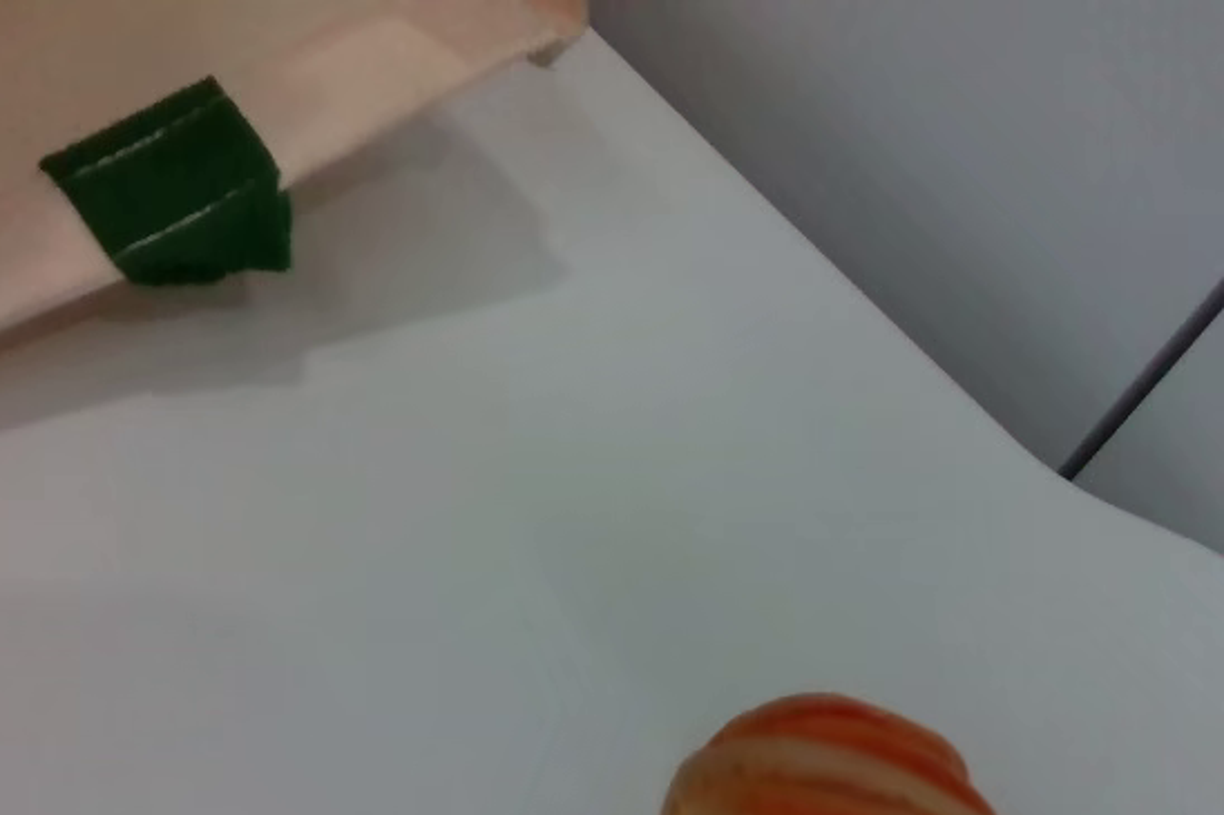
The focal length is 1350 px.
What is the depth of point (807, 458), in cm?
30.6
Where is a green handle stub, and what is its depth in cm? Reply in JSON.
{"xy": [175, 188], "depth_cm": 27.2}
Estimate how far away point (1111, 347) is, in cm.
33.0
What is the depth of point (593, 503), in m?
0.285
